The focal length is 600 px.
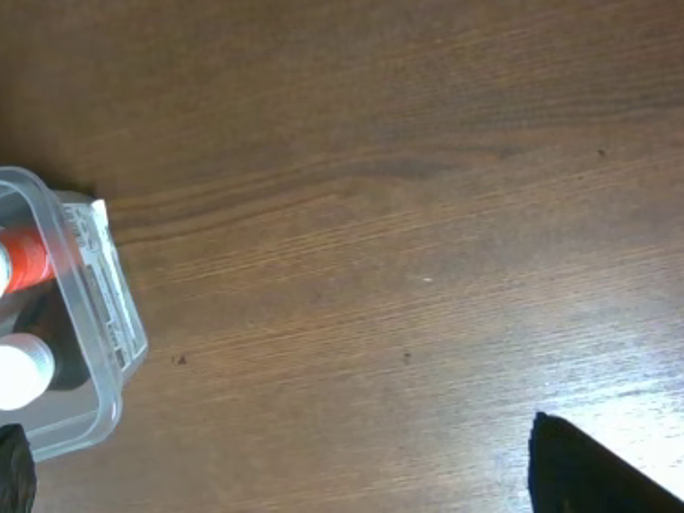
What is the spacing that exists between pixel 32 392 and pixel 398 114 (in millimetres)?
241

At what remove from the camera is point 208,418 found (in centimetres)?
36.2

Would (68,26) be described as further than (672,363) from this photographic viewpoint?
No

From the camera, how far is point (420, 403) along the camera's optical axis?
1.203 ft

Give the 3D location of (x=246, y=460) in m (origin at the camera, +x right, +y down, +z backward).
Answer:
(-0.060, 0.127, -0.367)

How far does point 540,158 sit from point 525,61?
55mm

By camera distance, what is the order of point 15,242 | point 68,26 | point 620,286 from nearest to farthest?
point 15,242
point 68,26
point 620,286

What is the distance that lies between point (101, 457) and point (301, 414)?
0.131 meters

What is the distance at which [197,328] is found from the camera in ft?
1.167

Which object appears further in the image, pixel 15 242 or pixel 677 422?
pixel 677 422

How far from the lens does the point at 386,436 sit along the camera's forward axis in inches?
14.50

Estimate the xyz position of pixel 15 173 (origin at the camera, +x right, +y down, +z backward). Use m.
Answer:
(-0.148, -0.038, -0.251)

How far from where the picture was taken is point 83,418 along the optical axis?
26.9 centimetres

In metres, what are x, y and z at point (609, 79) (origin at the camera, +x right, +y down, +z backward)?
(0.147, -0.099, -0.350)

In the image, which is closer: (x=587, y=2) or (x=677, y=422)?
(x=587, y=2)

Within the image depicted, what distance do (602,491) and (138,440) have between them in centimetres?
33.5

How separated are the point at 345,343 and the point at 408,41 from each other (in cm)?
17.9

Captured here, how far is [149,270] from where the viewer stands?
35.0 cm

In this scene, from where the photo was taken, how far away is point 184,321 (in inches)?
13.97

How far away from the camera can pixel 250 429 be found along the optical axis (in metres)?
0.364

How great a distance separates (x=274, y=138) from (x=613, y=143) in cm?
19.0

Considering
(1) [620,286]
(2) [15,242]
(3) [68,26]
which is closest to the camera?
(2) [15,242]

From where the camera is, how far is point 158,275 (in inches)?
13.81
